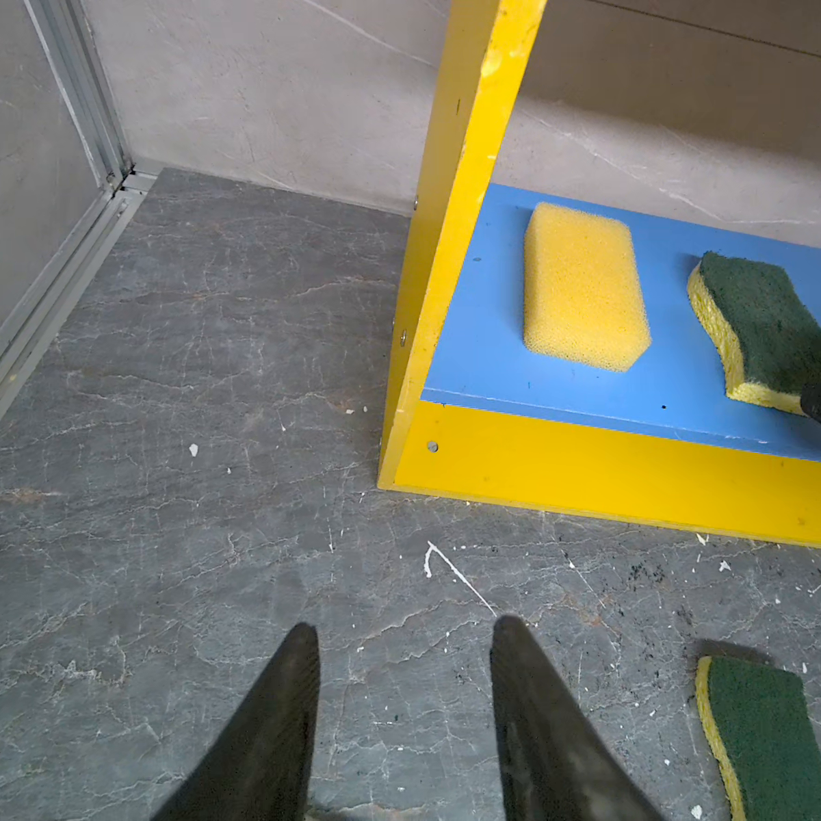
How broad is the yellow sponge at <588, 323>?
7.5 cm

